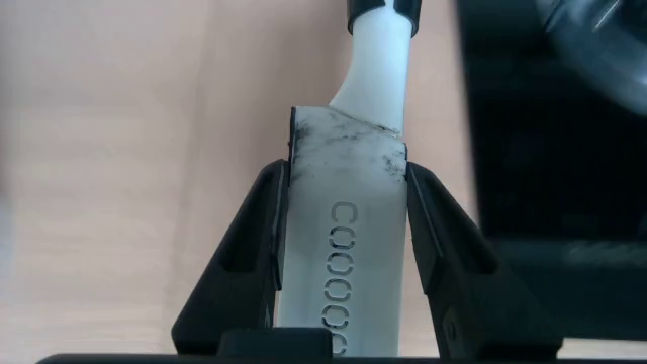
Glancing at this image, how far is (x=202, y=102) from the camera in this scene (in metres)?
0.277

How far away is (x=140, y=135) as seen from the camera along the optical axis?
268mm

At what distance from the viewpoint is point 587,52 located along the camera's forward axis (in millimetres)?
266

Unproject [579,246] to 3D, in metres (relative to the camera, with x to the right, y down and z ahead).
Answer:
(0.180, 0.046, 0.231)

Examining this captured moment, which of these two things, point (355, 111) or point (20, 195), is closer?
point (355, 111)

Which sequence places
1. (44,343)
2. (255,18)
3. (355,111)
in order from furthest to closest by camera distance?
(255,18), (44,343), (355,111)

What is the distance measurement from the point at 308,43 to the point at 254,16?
60 millimetres

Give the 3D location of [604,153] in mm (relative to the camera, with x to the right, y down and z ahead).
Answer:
(211, -21, 246)

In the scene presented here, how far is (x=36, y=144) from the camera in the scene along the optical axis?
0.267m

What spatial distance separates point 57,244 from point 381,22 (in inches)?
10.52

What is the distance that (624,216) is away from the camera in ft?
0.767

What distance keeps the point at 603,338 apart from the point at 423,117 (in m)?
0.191

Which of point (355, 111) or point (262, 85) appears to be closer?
point (355, 111)

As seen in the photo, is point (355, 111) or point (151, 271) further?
point (151, 271)

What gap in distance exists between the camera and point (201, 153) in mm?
262

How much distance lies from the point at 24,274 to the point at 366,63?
275 millimetres

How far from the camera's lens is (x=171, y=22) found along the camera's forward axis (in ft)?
0.995

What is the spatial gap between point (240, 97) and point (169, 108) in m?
0.059

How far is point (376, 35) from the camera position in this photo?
14.5 cm

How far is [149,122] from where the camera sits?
0.272 meters

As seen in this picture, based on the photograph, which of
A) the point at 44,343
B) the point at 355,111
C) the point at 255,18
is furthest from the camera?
the point at 255,18

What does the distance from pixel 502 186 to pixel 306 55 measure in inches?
7.54

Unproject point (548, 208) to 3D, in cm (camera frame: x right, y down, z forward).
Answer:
(16.4, 2.0, 23.8)
